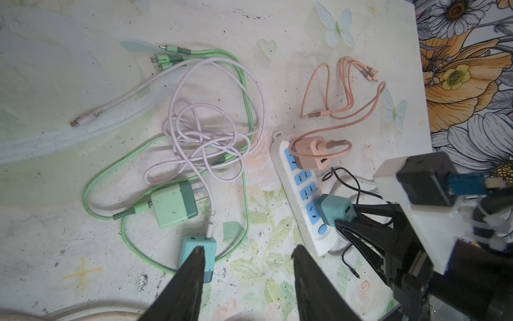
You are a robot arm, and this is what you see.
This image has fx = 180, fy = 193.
Prompt: If the gripper moved sideways into the teal charger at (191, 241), which side of the gripper, left or right, would lead into the contact, as the camera sees it?
(1) right (2) left
Response: (2)

Prompt: Nudge the teal charger a little leftward in the picture: are the teal plug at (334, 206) and the teal charger then further apart or closer together?
(1) further apart (2) closer together
Response: (1)

Prompt: Were the teal plug dragged directly toward the gripper, would it drift left or right in this view?
(1) left (2) right
Response: (1)

